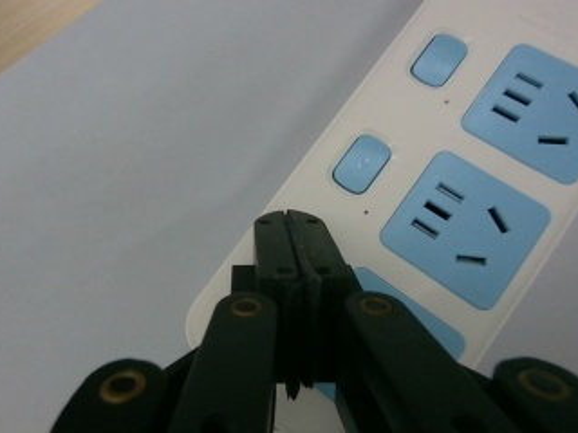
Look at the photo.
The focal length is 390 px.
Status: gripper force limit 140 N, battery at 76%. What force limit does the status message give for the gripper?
140 N
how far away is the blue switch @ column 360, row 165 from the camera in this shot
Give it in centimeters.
Approx. 12.0 cm.
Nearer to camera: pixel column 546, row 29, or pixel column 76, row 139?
Pixel column 546, row 29.
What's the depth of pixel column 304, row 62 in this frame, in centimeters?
Approx. 16.6 cm.
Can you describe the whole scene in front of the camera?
A black gripper with its jaws together reaches in from the bottom of the view, over a white power strip with blue sockets and blue switches. The strip lies at an angle on a plain grey surface. A bit of light wood-coloured surface shows in the top left corner.
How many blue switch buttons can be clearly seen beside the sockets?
Two
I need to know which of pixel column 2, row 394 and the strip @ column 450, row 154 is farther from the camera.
Pixel column 2, row 394.
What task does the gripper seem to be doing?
It seems to be reaching toward the power strip, perhaps to press a switch.
